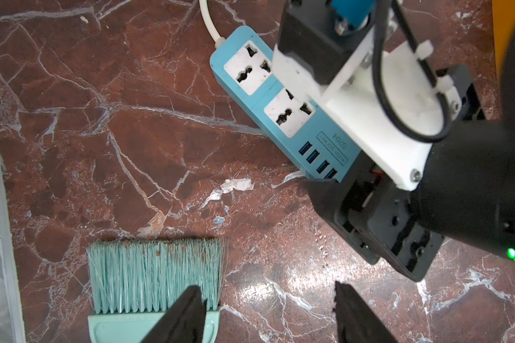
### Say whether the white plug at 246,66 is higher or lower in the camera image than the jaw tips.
higher

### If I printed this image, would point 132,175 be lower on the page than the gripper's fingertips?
no

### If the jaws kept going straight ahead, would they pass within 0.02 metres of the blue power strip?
no

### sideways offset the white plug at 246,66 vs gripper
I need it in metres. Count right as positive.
-0.019

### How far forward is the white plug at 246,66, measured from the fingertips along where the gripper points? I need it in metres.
0.153

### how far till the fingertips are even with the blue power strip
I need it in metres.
0.122

